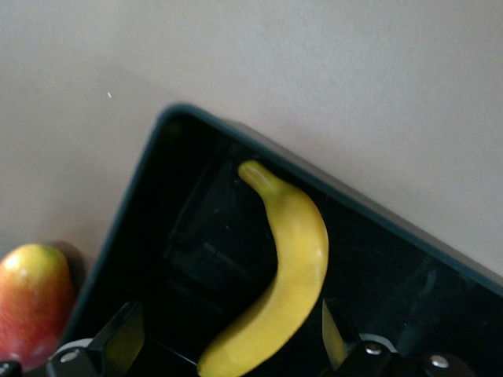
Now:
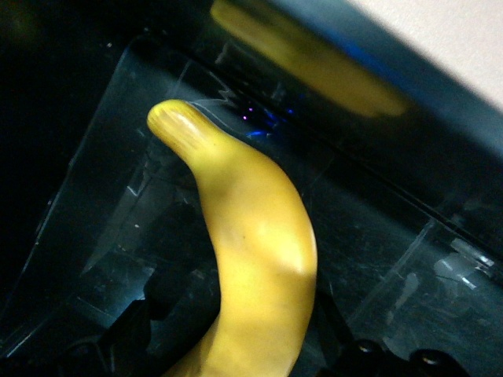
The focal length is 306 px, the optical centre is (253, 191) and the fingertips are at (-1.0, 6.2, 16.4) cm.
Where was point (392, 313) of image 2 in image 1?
[379, 278]
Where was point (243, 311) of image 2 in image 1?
[291, 269]
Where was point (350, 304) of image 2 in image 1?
[351, 272]
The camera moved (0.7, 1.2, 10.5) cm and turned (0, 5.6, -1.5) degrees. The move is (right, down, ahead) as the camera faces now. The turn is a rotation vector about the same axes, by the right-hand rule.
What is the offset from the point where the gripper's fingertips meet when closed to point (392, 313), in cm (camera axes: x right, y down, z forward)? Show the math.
In image 1: (379, 278)
Lens distortion: small
Corrected for the turn = (379, 278) rotated by (0, -5.6, 1.5) degrees = (343, 278)
Disparity in x = 343 − 392 = -49 px
Pixels from centre = 343 − 253 = 90 px
Depth = (focal length × move right − pixels from centre × move ahead) / disparity = (306 × 0.7 − 90 × 10.5) / (-49) = (214.2 − 945) / (-49) = -730.8 / (-49) = 14.9 cm
Right of the camera = (x − centre x) × depth / focal length = (392 − 253) × 14.9 / 306 = 6.8 cm
Down from the camera = (y − centre y) × depth / focal length = (313 − 191) × 14.9 / 306 = 5.9 cm
From the fingertips = (right, down, depth) − fingertips = (6.8, 5.9, 14.9) − (-1.0, 6.2, 16.4) = (7.8, -0.3, -1.5) cm
If I closed now, would that point be between the fingertips? no
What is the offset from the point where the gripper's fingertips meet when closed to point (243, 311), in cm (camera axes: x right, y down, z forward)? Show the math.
In image 1: (291, 269)
Lens distortion: small
Corrected for the turn = (291, 269) rotated by (0, -5.6, 1.5) degrees = (259, 269)
Disparity in y = 269 − 311 = -42 px
Pixels from centre = 269 − 191 = 78 px
Depth = (focal length × move down − pixels from centre × move ahead) / disparity = (306 × 1.2 − 78 × 10.5) / (-42) = (367.2 − 819) / (-42) = -451.8 / (-42) = 10.8 cm
Right of the camera = (x − centre x) × depth / focal length = (243 − 253) × 10.8 / 306 = -0.4 cm
Down from the camera = (y − centre y) × depth / focal length = (311 − 191) × 10.8 / 306 = 4.2 cm
From the fingertips = (right, down, depth) − fingertips = (-0.4, 4.2, 10.8) − (-1.0, 6.2, 16.4) = (0.6, -2.0, -5.6) cm
If I closed now, would that point be between the fingertips? no
